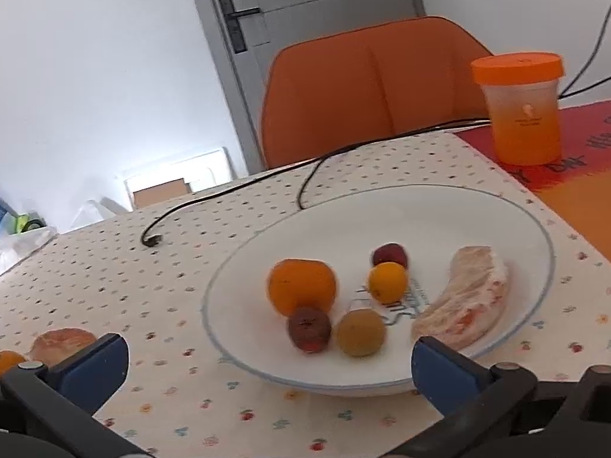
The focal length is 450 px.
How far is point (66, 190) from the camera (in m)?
1.899
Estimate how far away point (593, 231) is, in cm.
27.0
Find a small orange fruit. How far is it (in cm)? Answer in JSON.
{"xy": [387, 281], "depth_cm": 25.7}
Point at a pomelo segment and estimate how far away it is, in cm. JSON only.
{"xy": [463, 307], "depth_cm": 20.8}
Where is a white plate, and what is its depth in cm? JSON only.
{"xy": [315, 220], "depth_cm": 34.0}
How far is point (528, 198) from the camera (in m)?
0.325
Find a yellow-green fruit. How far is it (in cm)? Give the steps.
Pixel: (359, 331)
Endpoints: (333, 337), (386, 330)
Apparent size = √((386 - 333)² + (337 - 330)²) = 53 px
Real size ≈ 2.8 cm
Distance = focal length · real size / apparent size = 450 · 2.8 / 53 = 23.8 cm
